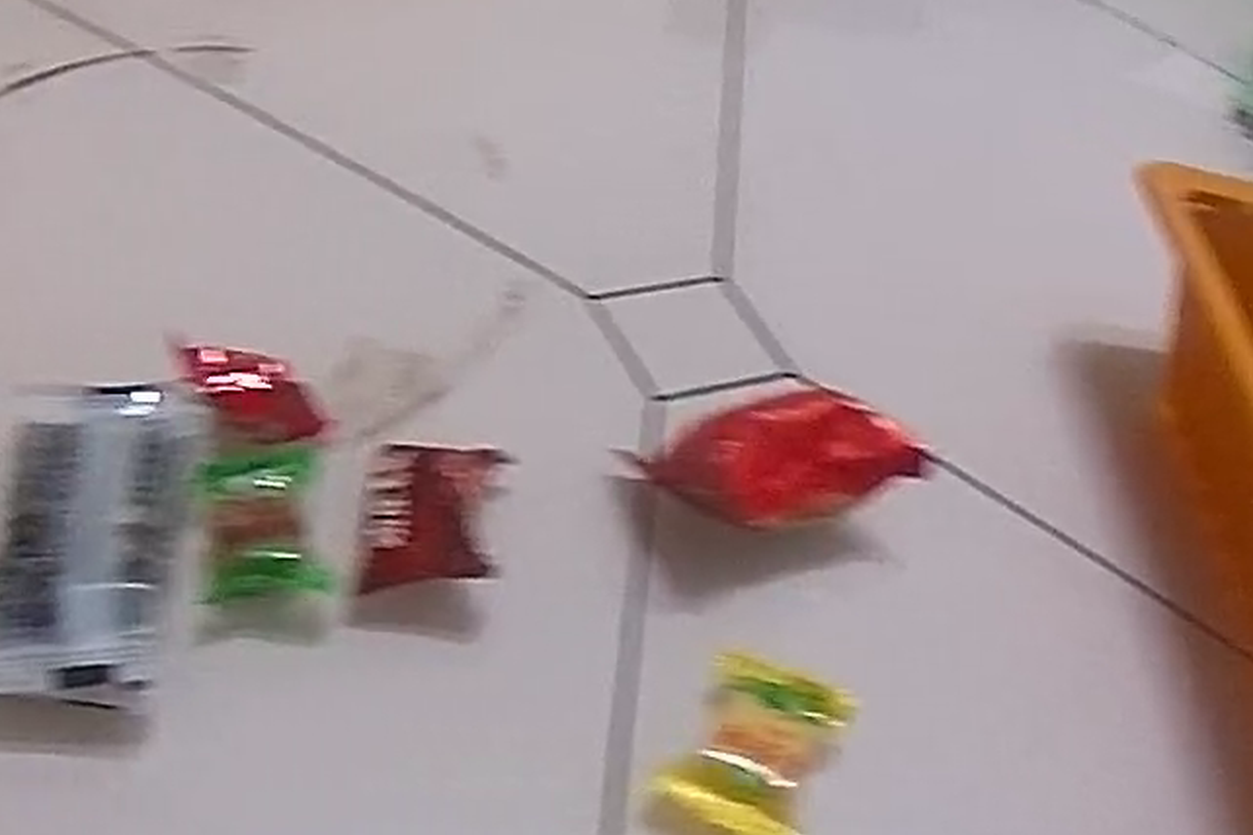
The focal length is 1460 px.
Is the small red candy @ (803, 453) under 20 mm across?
No.

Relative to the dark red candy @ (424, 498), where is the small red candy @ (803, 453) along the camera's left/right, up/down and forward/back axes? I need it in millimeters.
91 mm right / 12 mm up / 13 mm forward.

